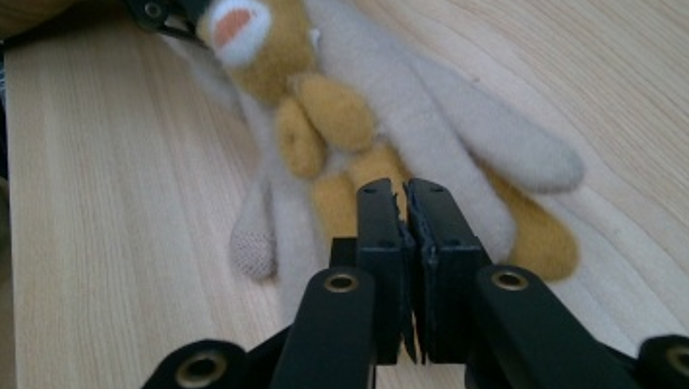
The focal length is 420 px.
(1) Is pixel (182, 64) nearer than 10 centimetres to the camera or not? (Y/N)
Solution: N
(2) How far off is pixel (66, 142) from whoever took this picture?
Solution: 23.1 centimetres
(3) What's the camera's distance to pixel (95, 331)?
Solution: 18.0 centimetres
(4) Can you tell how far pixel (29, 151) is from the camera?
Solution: 23.2 centimetres
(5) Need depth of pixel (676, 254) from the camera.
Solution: 14.9 centimetres
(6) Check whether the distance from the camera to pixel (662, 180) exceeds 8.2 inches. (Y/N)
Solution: N
